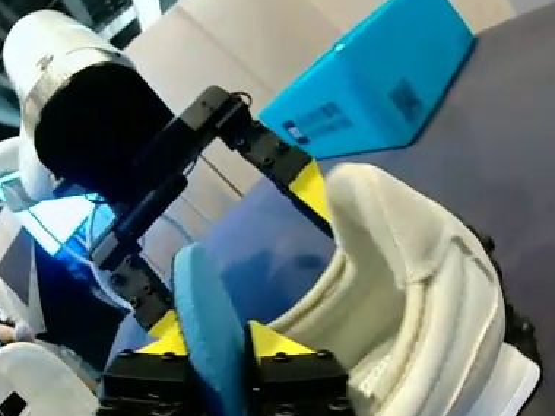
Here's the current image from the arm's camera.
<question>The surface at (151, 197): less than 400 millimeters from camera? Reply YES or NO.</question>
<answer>YES.</answer>
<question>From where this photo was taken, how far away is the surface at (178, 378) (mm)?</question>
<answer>About 70 millimeters.</answer>
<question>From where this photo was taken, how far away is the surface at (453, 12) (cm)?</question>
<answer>About 37.7 centimeters.</answer>
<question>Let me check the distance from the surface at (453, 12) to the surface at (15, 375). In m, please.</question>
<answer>About 0.645 meters.</answer>
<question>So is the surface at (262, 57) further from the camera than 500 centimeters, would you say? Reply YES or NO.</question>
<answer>NO.</answer>
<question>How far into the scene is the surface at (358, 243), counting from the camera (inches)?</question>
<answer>About 4.5 inches.</answer>
